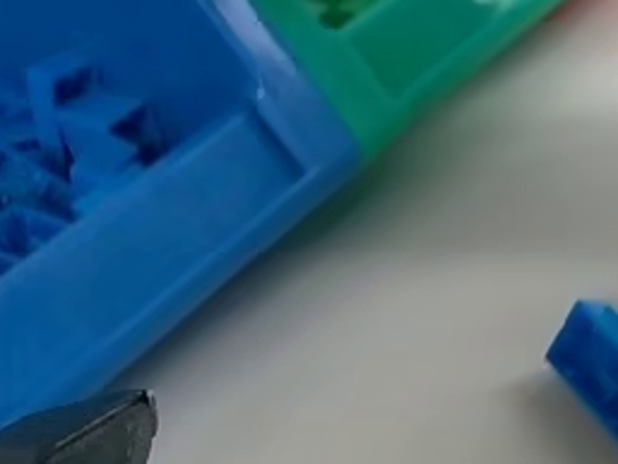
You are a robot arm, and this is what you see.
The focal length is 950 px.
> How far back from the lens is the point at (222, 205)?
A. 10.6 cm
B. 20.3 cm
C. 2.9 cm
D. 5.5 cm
B
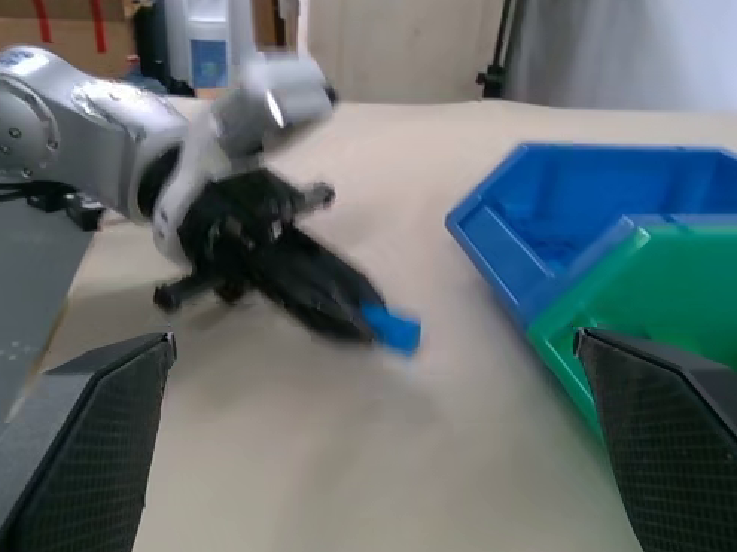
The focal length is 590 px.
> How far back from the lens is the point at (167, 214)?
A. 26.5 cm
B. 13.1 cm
A
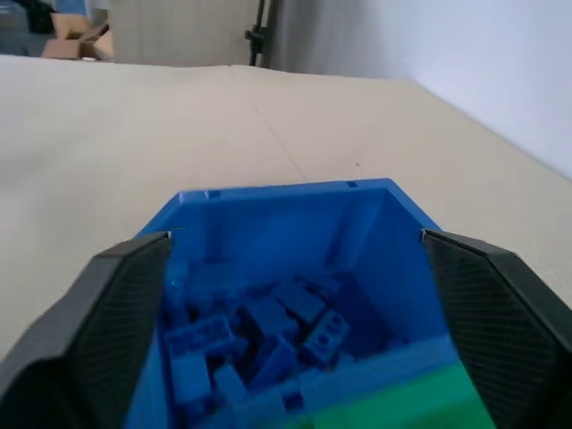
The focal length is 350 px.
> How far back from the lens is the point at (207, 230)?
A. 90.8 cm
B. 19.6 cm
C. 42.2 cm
B
